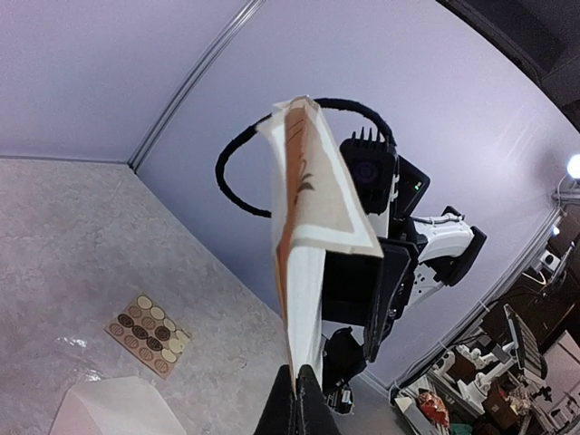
the surface at (265,53) depth estimate:
32 in
the surface at (387,67) distance to camera:
29 in
range to the surface at (293,60):
31 in
depth at the surface at (113,82):
25 in
the surface at (226,121)/the surface at (331,373) closer to camera:
the surface at (331,373)
the surface at (542,163) range from camera:
26 in
3D distance between the surface at (113,82) and the surface at (387,67):
27 in
